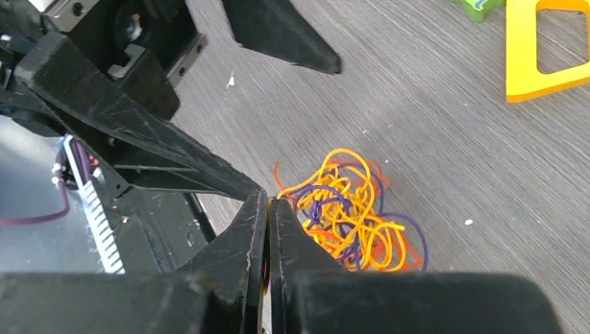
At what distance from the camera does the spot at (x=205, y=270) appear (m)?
Approx. 0.081m
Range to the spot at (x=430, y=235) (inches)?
Approx. 13.0in
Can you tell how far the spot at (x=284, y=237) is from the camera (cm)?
Approx. 10.1cm
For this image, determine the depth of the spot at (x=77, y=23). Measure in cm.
Approx. 17.3cm
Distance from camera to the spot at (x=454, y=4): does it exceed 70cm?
Nope
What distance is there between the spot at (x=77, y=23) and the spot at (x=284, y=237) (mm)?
Approx. 141mm
